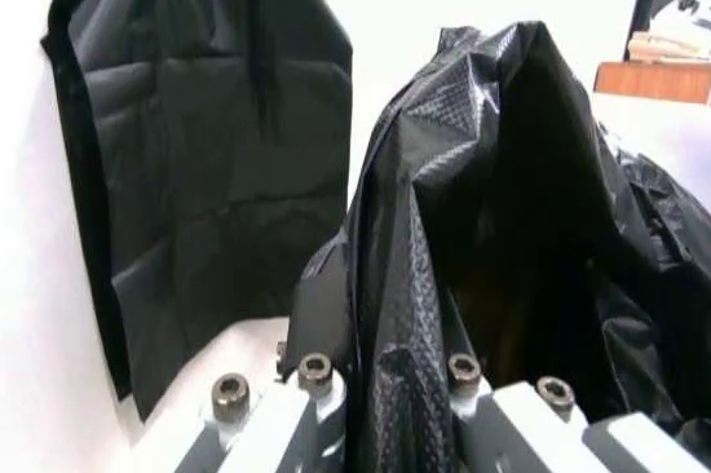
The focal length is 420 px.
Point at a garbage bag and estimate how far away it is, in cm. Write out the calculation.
Location: (204, 88)
Opposite edges: (74, 197), (348, 144)
Apparent size = sqrt((348 - 74)^2 + (197 - 144)^2) = 279 px
True size ≈ 28.5 cm
Distance from the camera = focal length * true size / apparent size = 420 * 28.5 / 279 = 42.9 cm
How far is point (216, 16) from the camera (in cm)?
40.2
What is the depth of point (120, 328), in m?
0.38
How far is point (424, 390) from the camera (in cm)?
8.6
